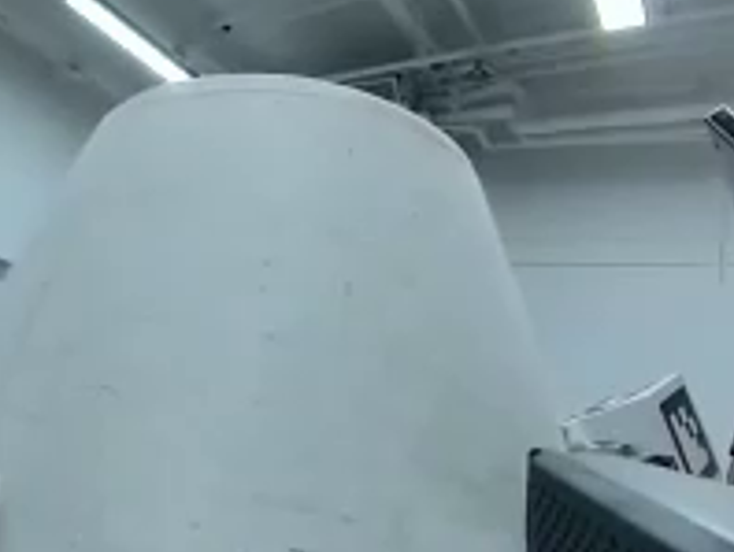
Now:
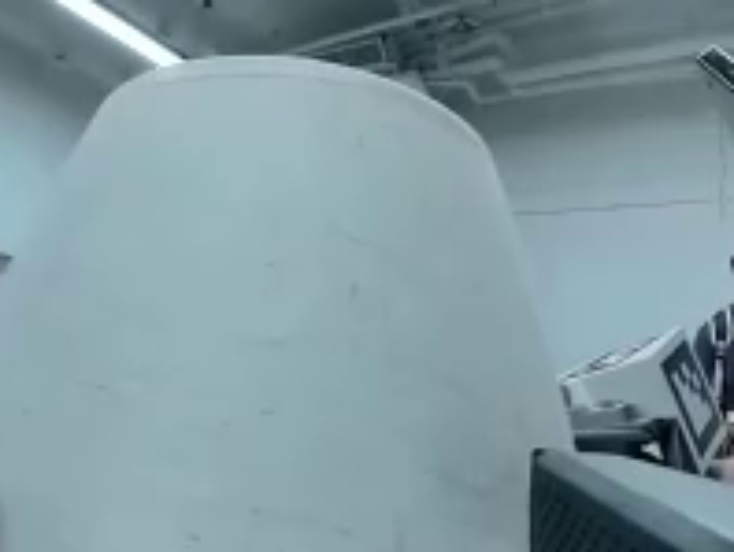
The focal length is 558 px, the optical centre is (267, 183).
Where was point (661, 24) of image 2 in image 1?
[674, 86]
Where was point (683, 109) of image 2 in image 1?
[689, 171]
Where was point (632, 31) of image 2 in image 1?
[644, 91]
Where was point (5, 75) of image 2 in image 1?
[18, 80]
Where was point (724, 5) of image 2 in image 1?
out of view
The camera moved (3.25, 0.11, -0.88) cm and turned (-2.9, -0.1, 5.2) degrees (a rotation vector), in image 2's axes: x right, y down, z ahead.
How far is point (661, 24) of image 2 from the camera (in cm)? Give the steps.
In image 1: (674, 86)
Lens distortion: too large to triangulate
Estimated depth: about 293.0 cm
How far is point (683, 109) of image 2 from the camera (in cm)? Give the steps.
In image 1: (689, 171)
Lens distortion: too large to triangulate
Estimated depth: about 288.4 cm
